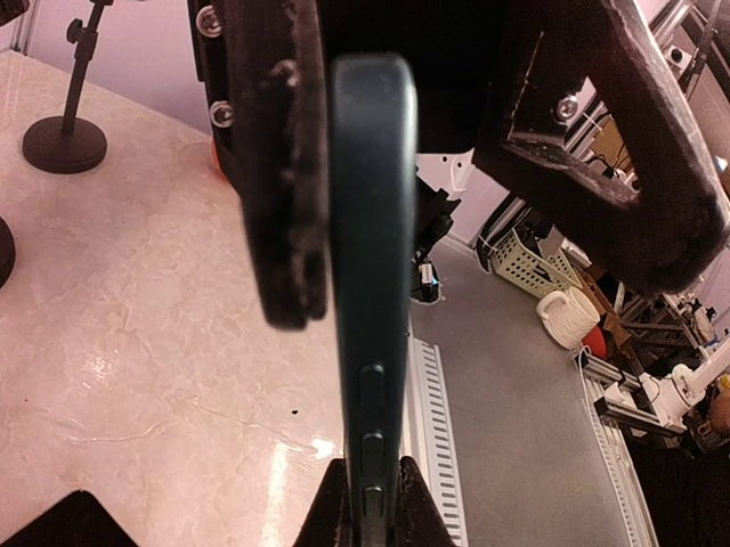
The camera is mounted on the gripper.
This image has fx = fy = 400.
[INFO] the spot at 581,451 z-depth: 51 cm
[INFO] the spot at 280,466 camera distance: 29 cm
[INFO] foreground pick, the spot at 595,192 vs the spot at 603,463: the spot at 595,192
[INFO] distance camera to the spot at 78,213: 33 cm
[INFO] camera range to the spot at 614,226: 6 cm
